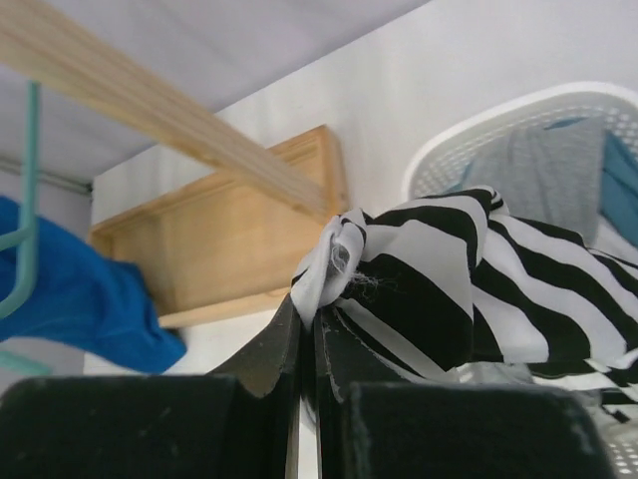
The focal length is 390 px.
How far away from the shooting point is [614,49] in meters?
0.444

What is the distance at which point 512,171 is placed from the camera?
0.389 meters

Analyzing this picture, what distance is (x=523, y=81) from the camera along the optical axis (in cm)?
48.7

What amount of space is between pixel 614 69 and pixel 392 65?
27.8cm

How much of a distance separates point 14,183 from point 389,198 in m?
0.789

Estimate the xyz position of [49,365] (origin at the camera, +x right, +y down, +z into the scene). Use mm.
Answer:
(-568, 259, 813)

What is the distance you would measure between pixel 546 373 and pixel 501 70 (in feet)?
1.239

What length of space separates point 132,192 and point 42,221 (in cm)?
29.1

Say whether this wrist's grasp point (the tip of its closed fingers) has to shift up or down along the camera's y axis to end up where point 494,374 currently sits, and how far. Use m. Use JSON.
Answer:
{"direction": "down", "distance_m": 0.108}

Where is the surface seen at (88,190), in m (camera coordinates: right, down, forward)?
(-0.571, -0.130, 0.959)

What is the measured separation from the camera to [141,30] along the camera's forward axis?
577mm

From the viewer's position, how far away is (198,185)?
2.195 ft

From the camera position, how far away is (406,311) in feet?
0.445

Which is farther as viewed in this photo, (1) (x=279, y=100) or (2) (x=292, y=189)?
(1) (x=279, y=100)

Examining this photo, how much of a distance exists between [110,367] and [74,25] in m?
0.691

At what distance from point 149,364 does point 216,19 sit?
572 millimetres

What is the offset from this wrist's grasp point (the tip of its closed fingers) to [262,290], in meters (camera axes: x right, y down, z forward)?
(-0.084, 0.055, 0.462)

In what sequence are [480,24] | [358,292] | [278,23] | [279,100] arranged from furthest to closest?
[279,100]
[278,23]
[480,24]
[358,292]

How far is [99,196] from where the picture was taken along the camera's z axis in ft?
2.976

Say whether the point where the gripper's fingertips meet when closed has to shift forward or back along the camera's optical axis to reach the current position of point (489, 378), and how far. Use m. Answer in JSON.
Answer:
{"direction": "forward", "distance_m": 0.230}

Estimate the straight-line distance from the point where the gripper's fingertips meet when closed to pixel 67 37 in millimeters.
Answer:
236

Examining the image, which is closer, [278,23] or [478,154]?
[478,154]

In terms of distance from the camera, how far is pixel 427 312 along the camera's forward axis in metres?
0.137

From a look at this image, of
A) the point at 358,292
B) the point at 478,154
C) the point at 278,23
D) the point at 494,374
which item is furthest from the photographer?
the point at 278,23

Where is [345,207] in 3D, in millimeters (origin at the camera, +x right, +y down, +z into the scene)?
(37, -49, 544)

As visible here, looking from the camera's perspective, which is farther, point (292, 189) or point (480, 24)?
point (480, 24)

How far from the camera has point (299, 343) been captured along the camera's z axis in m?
0.097
